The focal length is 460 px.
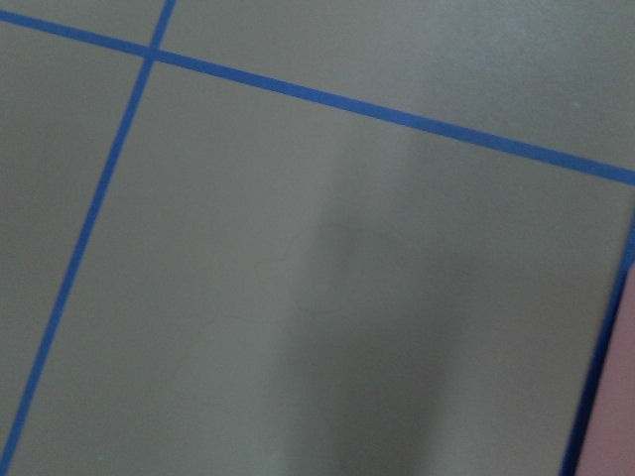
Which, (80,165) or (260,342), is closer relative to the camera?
(260,342)

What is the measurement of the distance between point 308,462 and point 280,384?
0.194 feet

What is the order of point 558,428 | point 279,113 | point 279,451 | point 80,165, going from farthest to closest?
point 80,165, point 279,113, point 279,451, point 558,428

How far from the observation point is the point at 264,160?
36.8cm

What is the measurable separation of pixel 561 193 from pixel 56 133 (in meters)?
0.419

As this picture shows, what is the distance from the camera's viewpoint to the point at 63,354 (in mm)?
383

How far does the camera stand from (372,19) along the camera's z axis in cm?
36.4

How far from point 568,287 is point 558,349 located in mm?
43

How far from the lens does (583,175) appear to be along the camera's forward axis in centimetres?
32.2

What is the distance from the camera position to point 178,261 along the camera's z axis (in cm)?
37.3

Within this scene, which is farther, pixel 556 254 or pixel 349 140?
pixel 349 140

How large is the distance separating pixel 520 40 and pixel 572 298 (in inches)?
7.57

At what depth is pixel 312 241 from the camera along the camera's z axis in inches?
13.91

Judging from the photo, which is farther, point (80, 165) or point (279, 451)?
point (80, 165)

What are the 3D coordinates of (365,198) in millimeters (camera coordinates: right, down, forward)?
(36, -29, 349)

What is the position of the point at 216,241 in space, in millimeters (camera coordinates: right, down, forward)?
(-82, 4, 368)

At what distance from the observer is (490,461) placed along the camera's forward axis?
12.30 inches

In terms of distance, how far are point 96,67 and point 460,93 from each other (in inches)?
12.38

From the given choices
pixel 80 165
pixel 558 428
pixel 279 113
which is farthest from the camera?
pixel 80 165

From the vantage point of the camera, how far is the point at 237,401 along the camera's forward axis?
351 millimetres

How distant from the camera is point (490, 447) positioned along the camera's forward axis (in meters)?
0.313

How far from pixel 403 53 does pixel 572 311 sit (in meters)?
0.226

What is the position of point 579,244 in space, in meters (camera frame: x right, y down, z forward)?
(0.181, 0.005, 0.317)
